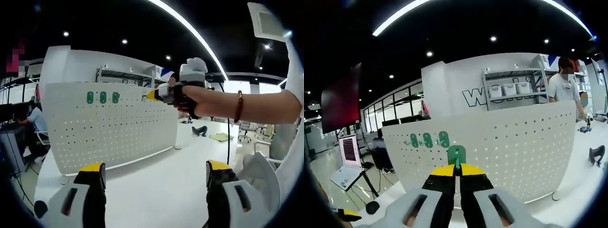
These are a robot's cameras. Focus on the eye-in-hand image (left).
need distance the white table near (157,190) to the yellowish sheet near (221,137)
In cm, please. Roughly is fine. Number only. -> 85
What depth would a depth sensor at the camera report for the point at (178,186)? In cm, please. Roughly is fine. Number only. -> 30
How far away does the yellowish sheet near (221,137) sit from the point where this was shot? In cm, please. Roughly is fine. Number only. -> 82
Okay, how far behind the white table near (157,190) does the white pegboard mounting plate near (114,128) sit? In cm, please. Roughly is fine. Number only. -> 10
More than 10 cm between the camera and the point at (73,92)? (Y/N) -> Y
Please report the distance between the lens and the point at (139,118). In cm, please. Roughly is fine. Number only. -> 47
Which lies at the greater depth: the point at (105,73) or the point at (124,103)? -> point at (105,73)
